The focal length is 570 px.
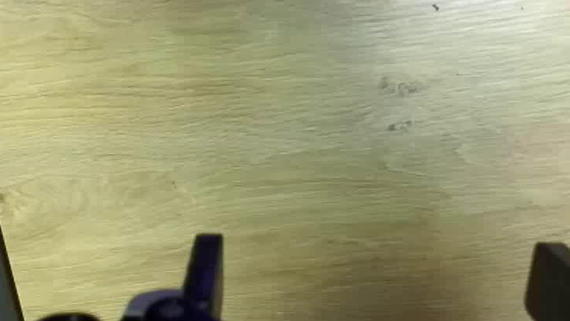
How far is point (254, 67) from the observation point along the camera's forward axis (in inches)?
16.13

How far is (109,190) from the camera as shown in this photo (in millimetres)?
443

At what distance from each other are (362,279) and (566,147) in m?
0.163

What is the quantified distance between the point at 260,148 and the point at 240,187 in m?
0.033

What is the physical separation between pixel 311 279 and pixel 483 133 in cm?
16.0

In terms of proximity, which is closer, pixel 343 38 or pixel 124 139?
pixel 343 38

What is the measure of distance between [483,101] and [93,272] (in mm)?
324

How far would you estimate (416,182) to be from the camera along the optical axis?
0.404m

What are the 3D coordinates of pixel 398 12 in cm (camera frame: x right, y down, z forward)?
(7.4, -9.7, 38.9)

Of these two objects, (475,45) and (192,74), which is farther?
(192,74)

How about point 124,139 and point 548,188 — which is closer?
point 548,188

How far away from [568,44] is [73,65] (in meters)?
0.342

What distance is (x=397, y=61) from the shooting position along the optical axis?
394 mm

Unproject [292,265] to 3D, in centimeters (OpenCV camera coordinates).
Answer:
(0.5, 8.0, 42.9)

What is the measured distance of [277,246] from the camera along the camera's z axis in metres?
0.428

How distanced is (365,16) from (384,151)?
92mm

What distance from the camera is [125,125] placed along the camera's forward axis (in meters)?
0.432

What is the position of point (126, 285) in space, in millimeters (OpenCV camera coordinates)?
(-129, 102, 455)

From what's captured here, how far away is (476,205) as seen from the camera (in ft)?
1.313

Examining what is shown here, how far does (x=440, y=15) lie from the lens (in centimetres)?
38.5

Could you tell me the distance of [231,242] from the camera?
434 mm
